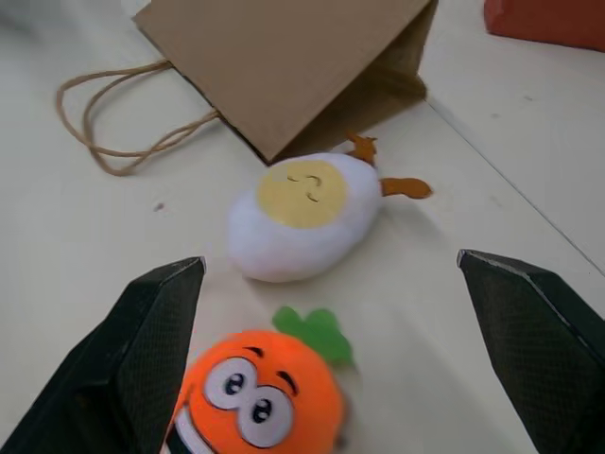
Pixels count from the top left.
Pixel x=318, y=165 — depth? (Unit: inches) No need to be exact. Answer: 8 in
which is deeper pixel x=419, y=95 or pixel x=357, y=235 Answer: Pixel x=419, y=95
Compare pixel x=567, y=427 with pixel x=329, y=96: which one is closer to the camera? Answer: Pixel x=567, y=427
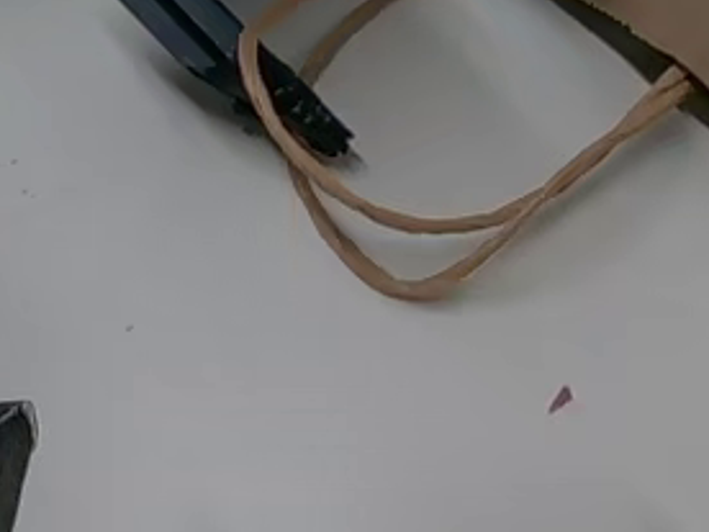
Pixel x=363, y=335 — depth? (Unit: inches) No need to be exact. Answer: 8 in
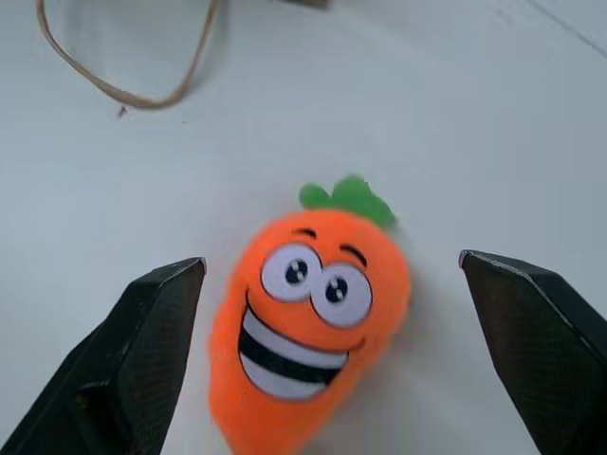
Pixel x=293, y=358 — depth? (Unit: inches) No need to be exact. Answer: 5 in
